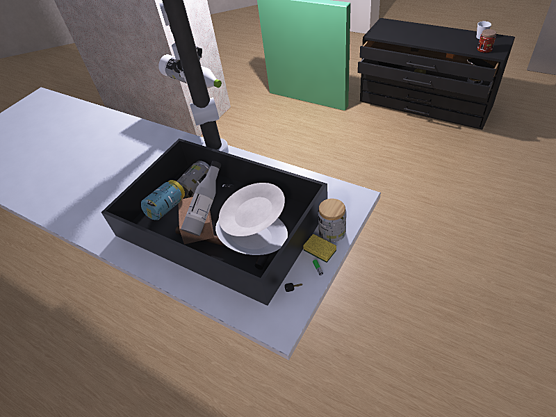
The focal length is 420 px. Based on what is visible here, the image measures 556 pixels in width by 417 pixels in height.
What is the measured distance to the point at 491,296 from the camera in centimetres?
184.8

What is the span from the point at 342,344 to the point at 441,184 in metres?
1.10

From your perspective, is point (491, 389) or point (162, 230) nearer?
point (162, 230)

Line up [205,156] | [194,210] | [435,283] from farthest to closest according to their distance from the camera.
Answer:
[435,283] > [205,156] > [194,210]

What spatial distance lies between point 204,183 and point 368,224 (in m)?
1.17

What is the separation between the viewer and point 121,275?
213.7 centimetres

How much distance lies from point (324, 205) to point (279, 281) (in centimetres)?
26.2

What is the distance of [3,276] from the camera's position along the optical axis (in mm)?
2216

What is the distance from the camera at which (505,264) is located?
6.390 ft

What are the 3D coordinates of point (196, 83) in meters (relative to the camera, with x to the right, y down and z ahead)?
(-0.278, -0.425, 1.427)

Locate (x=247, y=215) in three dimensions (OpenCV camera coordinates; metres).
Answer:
(-0.095, 0.022, 1.287)

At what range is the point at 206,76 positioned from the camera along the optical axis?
1.69m

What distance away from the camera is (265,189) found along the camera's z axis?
1.33 meters

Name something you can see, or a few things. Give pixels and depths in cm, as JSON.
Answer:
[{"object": "bottle", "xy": [201, 202], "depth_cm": 124.4}, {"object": "jar", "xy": [332, 219], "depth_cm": 122.2}, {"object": "sponge", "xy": [320, 248], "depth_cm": 125.9}]

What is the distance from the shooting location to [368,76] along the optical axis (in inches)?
108.42

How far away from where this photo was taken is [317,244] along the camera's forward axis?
126.9 cm

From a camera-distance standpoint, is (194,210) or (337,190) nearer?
(194,210)

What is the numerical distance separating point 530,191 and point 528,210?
0.467 feet
